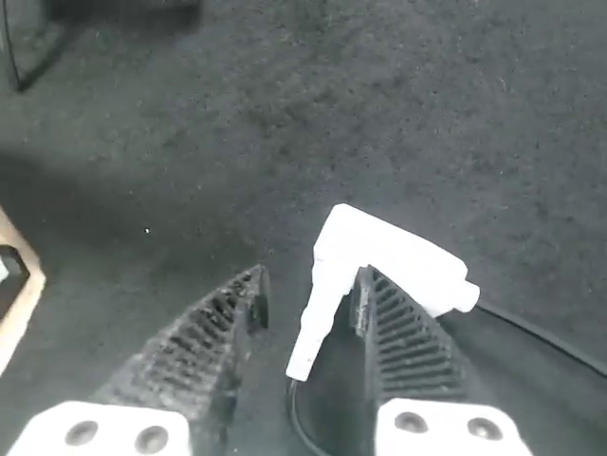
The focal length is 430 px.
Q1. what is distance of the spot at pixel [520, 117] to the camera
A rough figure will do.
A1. 20 cm

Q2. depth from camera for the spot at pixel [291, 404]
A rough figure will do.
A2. 16 cm

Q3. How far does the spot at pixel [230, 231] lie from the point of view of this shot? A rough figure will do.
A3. 18 cm

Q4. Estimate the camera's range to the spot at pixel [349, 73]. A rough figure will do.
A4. 20 cm

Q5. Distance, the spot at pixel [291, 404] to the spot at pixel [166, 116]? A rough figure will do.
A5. 13 cm

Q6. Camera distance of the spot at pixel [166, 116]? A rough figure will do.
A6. 19 cm

